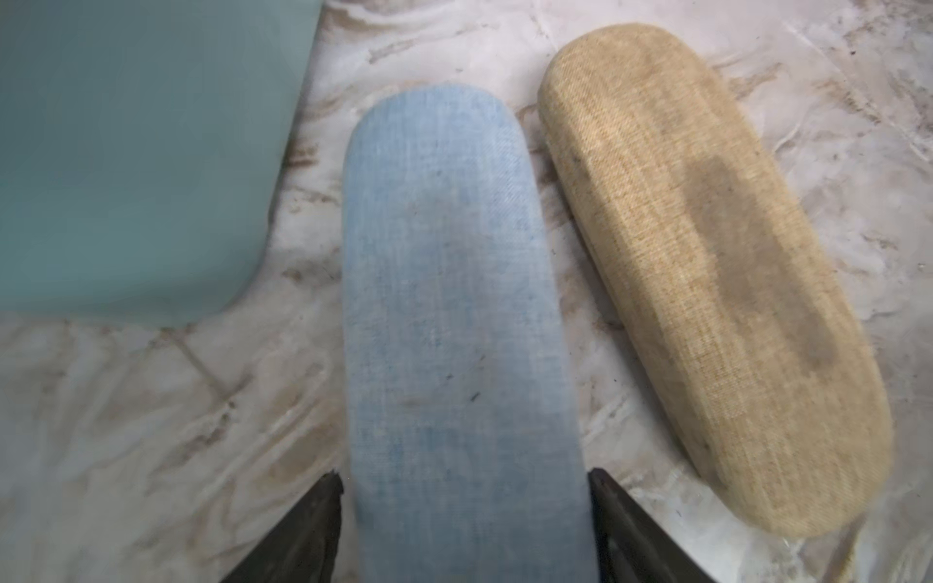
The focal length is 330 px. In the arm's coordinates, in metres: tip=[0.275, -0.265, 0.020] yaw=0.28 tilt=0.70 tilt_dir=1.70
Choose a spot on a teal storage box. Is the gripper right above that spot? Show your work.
Teal storage box: at (150, 94)
Where the gripper would land: (457, 478)
Gap right in the picture ≈ -0.064 m
Gap up in the picture ≈ 0.078 m
Picture right, in the arm's axes = (cos(yaw), sin(yaw)) = (cos(0.28), sin(0.28)) = (0.961, 0.276)
Picture up, in the arm's axes = (-sin(yaw), cos(yaw)) = (-0.276, 0.961)
Move = gap right × picture right + gap up × picture up = -0.064 × (0.961, 0.276) + 0.078 × (-0.276, 0.961) = (-0.083, 0.057) m
Target = tip + move = (0.275, -0.265) + (-0.083, 0.057) = (0.192, -0.208) m
Distance to move = √((-0.083)² + 0.057²) = 0.101 m
Lined up (within 0.02 m)? 0.101 ≥ 0.02, so no
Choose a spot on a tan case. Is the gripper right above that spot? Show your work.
Tan case: at (743, 326)
Where the gripper would land: (457, 478)
Gap right in the picture ≈ 0.074 m
Gap up in the picture ≈ 0.042 m
Picture right, in the arm's axes = (cos(yaw), sin(yaw)) = (cos(0.28), sin(0.28)) = (0.961, 0.276)
Picture up, in the arm's axes = (-sin(yaw), cos(yaw)) = (-0.276, 0.961)
Move = gap right × picture right + gap up × picture up = 0.074 × (0.961, 0.276) + 0.042 × (-0.276, 0.961) = (0.060, 0.061) m
Target = tip + move = (0.275, -0.265) + (0.060, 0.061) = (0.335, -0.204) m
Distance to move = √(0.060² + 0.061²) = 0.086 m
Lined up (within 0.02 m)? 0.086 ≥ 0.02, so no
